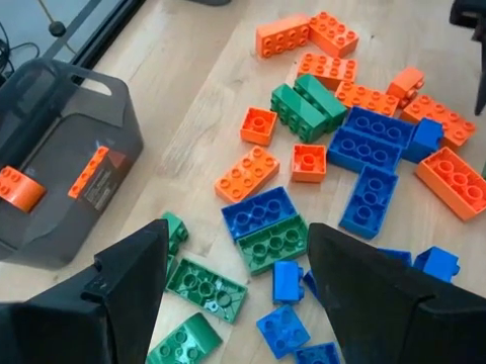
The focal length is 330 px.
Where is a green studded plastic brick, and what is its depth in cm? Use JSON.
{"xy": [209, 289], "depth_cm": 29.6}
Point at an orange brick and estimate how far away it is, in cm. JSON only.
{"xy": [458, 185], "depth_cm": 30.0}
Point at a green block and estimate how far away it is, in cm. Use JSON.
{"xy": [192, 340], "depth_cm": 27.5}
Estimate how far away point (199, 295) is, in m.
0.294
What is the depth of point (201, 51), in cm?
45.1
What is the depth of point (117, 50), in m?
0.470
